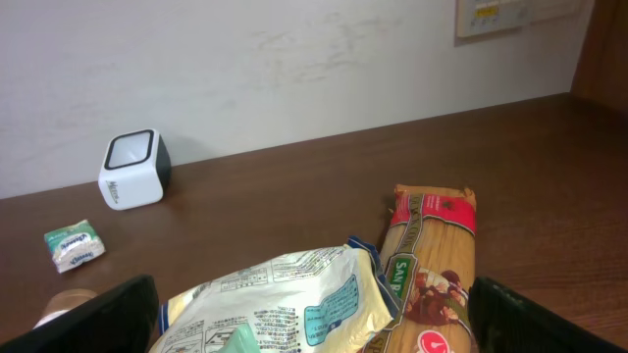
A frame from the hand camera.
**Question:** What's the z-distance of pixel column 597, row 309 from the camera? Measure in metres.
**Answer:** About 0.251 metres.

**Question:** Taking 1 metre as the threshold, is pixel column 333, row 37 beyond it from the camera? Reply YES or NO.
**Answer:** NO.

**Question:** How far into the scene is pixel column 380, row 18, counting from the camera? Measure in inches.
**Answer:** About 21.0 inches.

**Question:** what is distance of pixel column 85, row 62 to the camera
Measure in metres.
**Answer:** About 0.529 metres.

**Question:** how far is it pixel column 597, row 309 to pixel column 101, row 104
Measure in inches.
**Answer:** About 28.3 inches.

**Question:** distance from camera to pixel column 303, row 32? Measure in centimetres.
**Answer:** About 53.5 centimetres.

